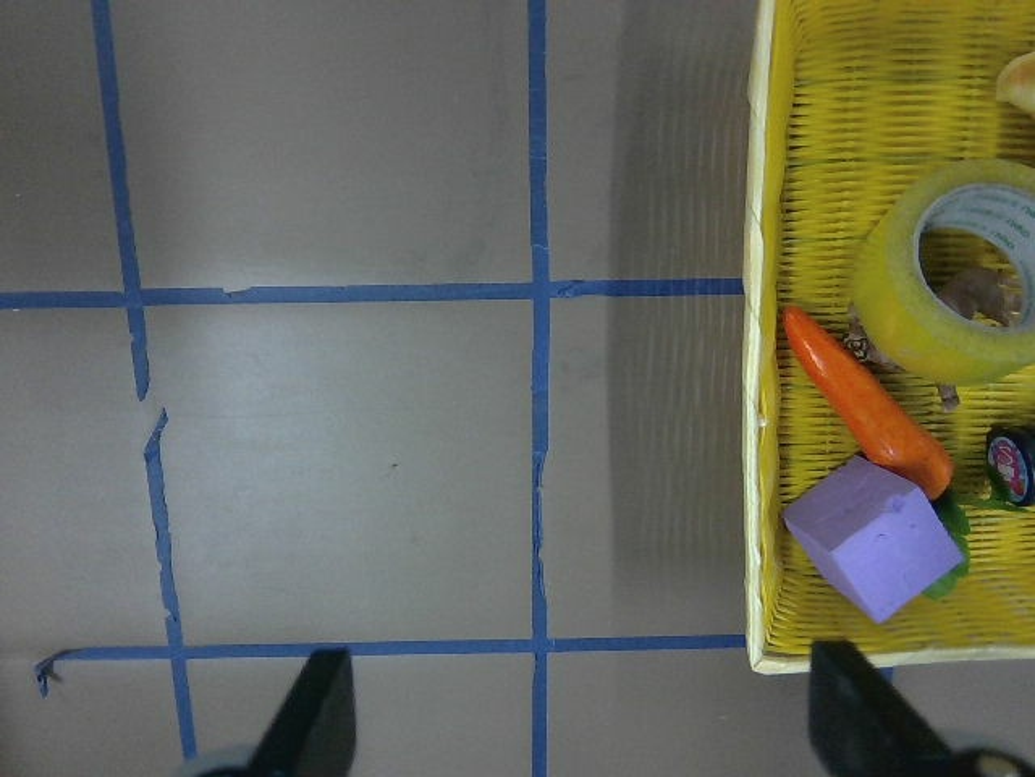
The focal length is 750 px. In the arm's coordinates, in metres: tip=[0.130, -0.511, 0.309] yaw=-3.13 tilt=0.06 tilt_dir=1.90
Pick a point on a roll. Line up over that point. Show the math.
Roll: pixel (982, 198)
Where the gripper would land: (534, 404)
Error right in the picture ≈ 0.237 m
Error up in the picture ≈ 0.113 m
Picture right, in the arm's axes = (cos(yaw), sin(yaw)) = (cos(-3.13), sin(-3.13)) = (-1.000, -0.012)
Picture up, in the arm's axes = (-sin(yaw), cos(yaw)) = (0.012, -1.000)
Move = error right × picture right + error up × picture up = 0.237 × (-1.000, -0.012) + 0.113 × (0.012, -1.000) = (-0.236, -0.116) m
Target = tip + move = (0.130, -0.511) + (-0.236, -0.116) = (-0.106, -0.627) m
Length of the move = √((-0.236)² + (-0.116)²) = 0.263 m
Lined up to begin with (within 0.02 m)? 0.263 ≥ 0.02, so no
